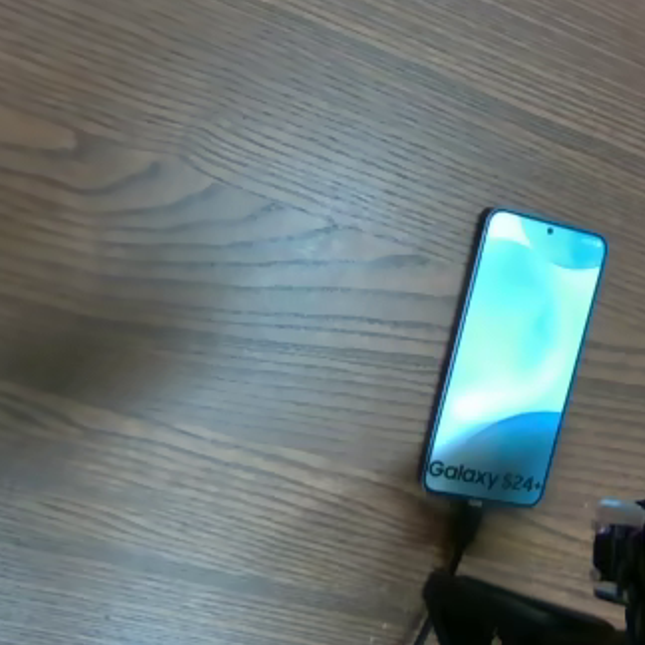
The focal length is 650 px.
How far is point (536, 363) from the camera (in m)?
0.352
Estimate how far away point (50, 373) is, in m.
0.314
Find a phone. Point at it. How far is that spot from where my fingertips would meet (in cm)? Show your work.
Where the fingertips would meet: pixel (269, 554), depth: about 9.5 cm
Phone: pixel (534, 281), depth: about 34.5 cm
Ahead = object depth - fingertip depth = 34.5 - 9.5 = 25.0 cm
Right of the fingertips: about 13.9 cm
Down from the fingertips: about -5.8 cm
Total distance = sqrt(ahead^2 + right^2 + down^2) = sqrt(25.0^2 + 13.9^2 + (-5.8)^2) = 29.2 cm
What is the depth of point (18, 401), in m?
0.313
